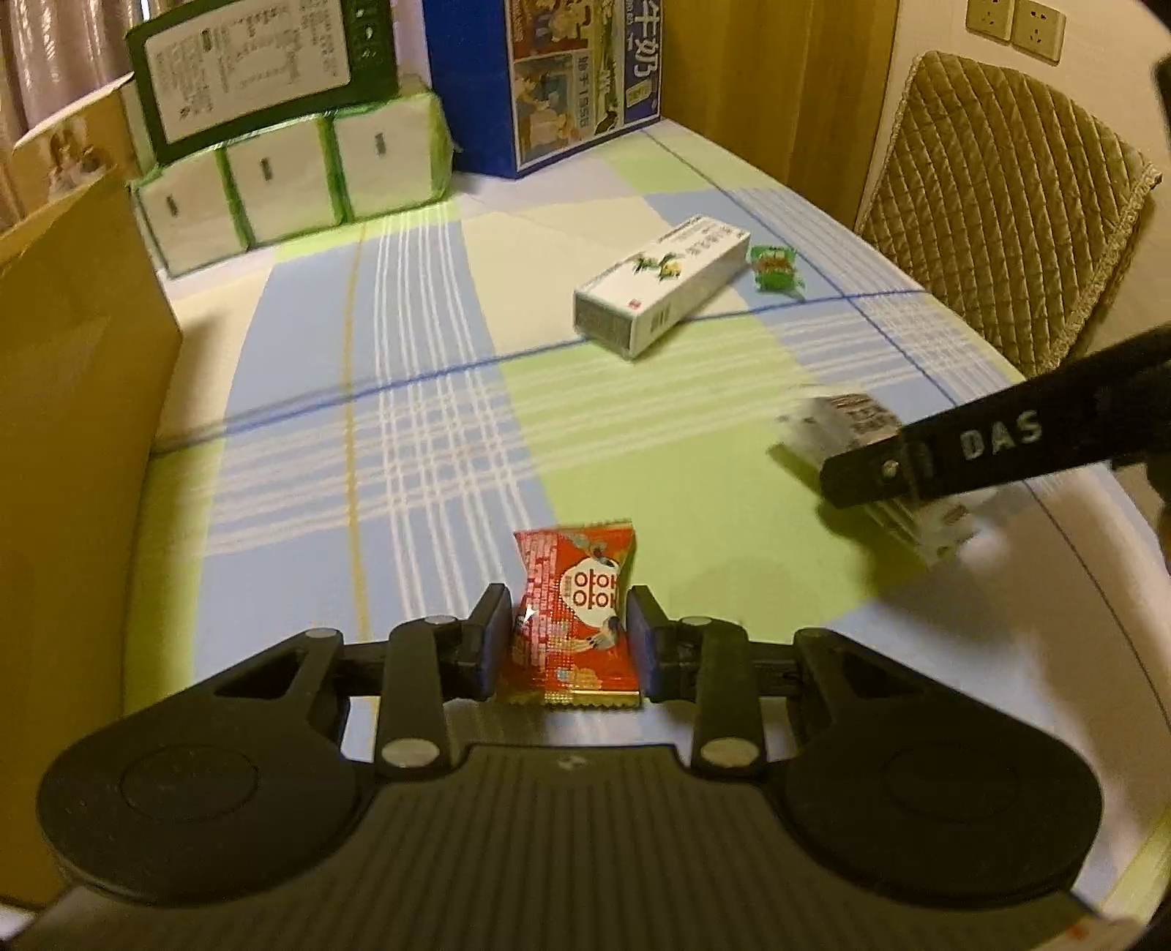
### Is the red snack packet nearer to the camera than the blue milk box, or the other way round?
The red snack packet.

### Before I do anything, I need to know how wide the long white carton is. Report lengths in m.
0.043 m.

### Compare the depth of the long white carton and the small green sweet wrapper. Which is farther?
The small green sweet wrapper.

